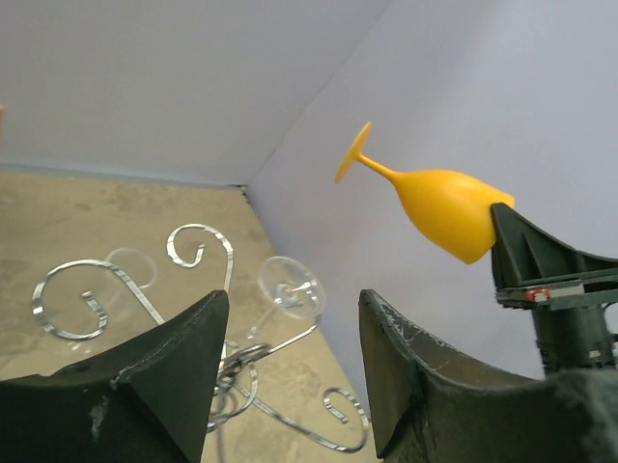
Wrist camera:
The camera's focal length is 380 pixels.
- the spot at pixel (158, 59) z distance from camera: 62.4 centimeters.
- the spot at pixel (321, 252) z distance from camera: 89.6 centimeters.
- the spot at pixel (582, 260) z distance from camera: 32.8 centimeters.
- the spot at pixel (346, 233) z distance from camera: 85.4 centimeters.
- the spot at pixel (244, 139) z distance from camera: 88.9 centimeters.
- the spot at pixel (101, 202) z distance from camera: 69.2 centimeters.
